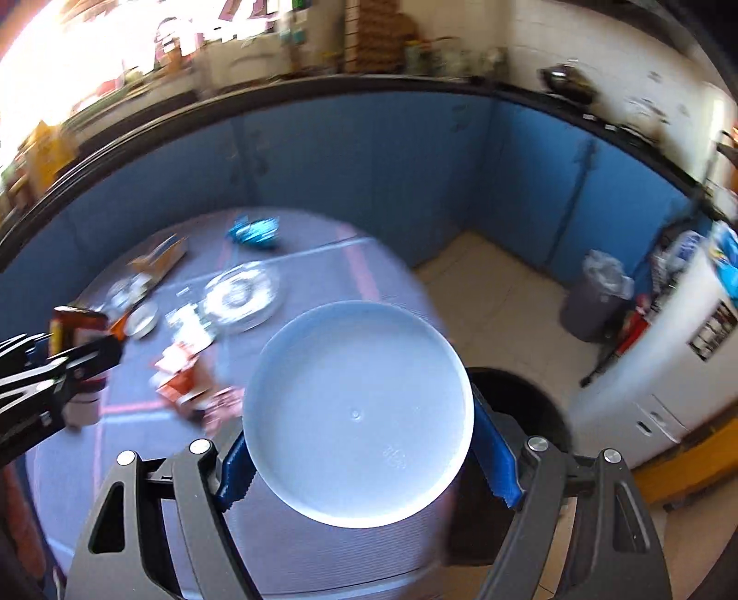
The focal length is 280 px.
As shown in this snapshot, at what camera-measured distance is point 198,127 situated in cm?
36.1

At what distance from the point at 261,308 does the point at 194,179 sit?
14.44 inches

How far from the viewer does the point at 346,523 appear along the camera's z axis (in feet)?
0.21

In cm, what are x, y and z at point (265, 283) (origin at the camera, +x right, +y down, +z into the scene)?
(-11.1, -3.2, 29.0)

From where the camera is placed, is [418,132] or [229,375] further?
[418,132]

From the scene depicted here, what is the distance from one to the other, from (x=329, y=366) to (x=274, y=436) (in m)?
0.03

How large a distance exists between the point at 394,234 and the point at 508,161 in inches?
26.47

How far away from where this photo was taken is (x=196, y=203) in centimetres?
45.0

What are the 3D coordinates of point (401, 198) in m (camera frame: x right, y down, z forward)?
(0.107, -0.384, 0.889)

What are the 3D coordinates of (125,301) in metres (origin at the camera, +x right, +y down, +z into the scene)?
(-0.311, -0.016, 0.263)

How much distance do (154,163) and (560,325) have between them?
1421 millimetres

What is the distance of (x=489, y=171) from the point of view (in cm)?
113.8

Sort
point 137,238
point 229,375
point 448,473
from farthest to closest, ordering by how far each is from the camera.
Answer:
point 137,238 → point 229,375 → point 448,473

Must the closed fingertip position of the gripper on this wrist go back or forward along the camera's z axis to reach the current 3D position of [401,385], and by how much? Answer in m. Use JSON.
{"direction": "back", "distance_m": 0.048}

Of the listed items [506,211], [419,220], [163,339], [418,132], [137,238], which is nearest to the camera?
[163,339]

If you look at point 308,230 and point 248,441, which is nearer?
point 248,441

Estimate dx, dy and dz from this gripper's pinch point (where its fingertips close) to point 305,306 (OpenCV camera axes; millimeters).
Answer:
(-63, -43, 143)

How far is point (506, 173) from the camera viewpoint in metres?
1.07

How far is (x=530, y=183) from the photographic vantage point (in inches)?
39.78

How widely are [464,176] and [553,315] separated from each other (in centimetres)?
72.1

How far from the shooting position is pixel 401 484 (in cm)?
6.9

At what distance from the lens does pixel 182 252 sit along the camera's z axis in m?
0.33

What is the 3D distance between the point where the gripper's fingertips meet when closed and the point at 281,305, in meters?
0.17

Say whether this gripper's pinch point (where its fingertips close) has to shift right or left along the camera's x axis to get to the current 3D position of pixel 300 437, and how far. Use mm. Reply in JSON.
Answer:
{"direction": "left", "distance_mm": 21}

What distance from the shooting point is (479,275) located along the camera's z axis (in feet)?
3.98

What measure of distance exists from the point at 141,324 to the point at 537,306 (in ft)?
4.31

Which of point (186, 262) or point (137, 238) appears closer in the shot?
point (186, 262)
